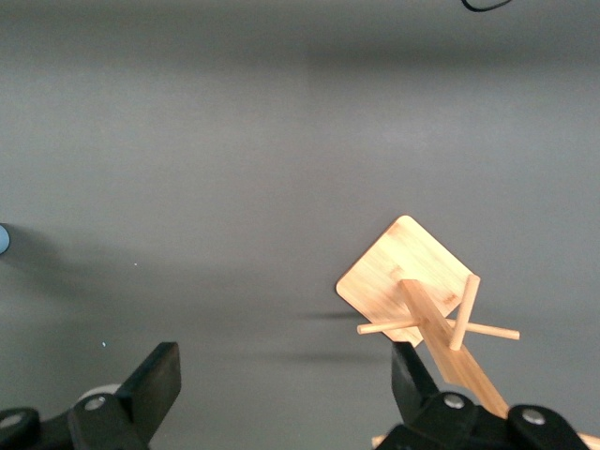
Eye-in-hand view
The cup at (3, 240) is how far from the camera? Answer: That's 59.2 centimeters.
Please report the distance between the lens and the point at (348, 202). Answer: Approximately 55.1 centimeters.
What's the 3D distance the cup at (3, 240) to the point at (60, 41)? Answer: roughly 33.2 centimeters
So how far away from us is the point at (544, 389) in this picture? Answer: Depth: 57.2 centimeters.
